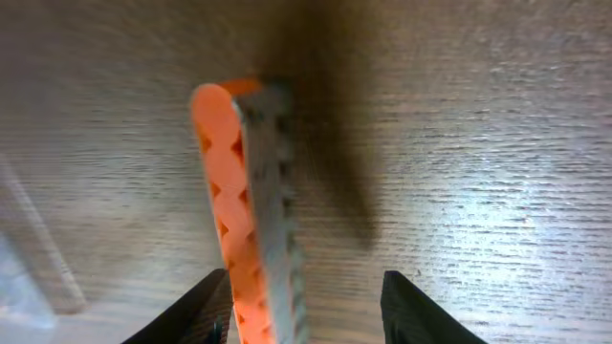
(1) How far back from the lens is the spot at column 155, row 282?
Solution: 13.0 cm.
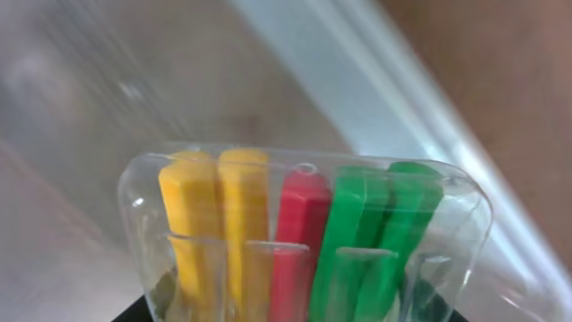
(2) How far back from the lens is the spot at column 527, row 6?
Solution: 21.7 cm.
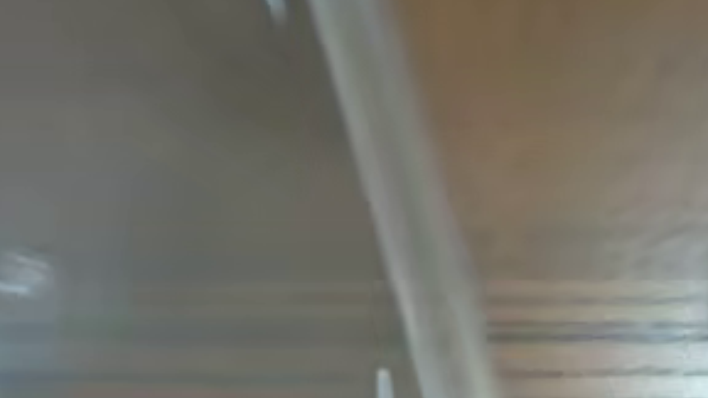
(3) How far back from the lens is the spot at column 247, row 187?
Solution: 18.5 cm.
